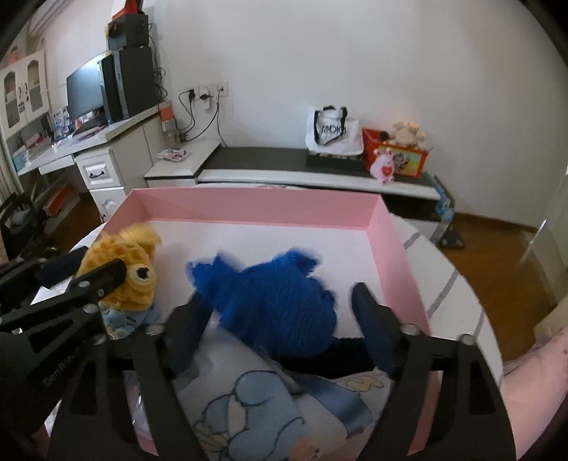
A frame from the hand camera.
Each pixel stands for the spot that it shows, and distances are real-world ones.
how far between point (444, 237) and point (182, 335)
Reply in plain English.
1709 millimetres or so.
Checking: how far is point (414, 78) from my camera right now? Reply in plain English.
That's 857 millimetres.
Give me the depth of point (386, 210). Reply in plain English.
210 millimetres from the camera.
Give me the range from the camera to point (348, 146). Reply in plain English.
Its depth is about 1057 millimetres.
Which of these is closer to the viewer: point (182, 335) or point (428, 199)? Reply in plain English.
Should be point (182, 335).
